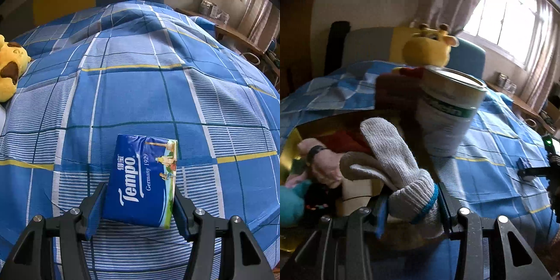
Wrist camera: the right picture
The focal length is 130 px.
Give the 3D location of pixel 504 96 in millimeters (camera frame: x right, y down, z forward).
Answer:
(693, -365, 881)

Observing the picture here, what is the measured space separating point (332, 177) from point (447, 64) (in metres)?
0.985

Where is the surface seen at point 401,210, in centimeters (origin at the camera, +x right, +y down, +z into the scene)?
(-1.3, 5.1, 8.5)

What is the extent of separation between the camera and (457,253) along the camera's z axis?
0.450ft

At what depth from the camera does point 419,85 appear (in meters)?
0.274

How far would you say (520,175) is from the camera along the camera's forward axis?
29.2 centimetres

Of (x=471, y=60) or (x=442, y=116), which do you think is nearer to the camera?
(x=442, y=116)

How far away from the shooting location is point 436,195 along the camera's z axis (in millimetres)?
94

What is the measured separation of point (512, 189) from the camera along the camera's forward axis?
25.0 cm

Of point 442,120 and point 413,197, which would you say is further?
point 442,120

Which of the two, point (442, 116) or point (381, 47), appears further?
point (381, 47)

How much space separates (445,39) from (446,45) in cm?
1.7

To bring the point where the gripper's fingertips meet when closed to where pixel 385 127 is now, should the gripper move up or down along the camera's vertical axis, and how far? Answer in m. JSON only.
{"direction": "up", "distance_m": 0.057}

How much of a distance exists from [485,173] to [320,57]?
1541mm

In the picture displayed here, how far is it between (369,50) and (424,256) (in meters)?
1.081

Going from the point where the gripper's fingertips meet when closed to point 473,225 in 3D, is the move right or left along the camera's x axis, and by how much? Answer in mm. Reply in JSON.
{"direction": "right", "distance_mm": 37}

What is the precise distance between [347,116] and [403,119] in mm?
130

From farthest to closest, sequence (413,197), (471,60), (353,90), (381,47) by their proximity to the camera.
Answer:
(471,60) → (381,47) → (353,90) → (413,197)

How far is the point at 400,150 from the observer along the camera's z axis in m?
0.111

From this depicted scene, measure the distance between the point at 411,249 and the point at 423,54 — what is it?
342mm

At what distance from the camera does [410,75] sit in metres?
0.313

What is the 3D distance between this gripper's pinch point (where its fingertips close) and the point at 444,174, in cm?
13.3

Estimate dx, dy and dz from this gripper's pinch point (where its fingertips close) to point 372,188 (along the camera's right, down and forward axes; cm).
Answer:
(-6.8, 3.0, 6.3)

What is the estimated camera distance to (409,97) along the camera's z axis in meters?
0.283

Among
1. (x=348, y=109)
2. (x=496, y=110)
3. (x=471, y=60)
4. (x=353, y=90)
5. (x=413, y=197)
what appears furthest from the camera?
(x=471, y=60)

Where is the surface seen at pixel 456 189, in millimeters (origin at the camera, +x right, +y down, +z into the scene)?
(69, 89, 225)

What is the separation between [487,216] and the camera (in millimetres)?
191
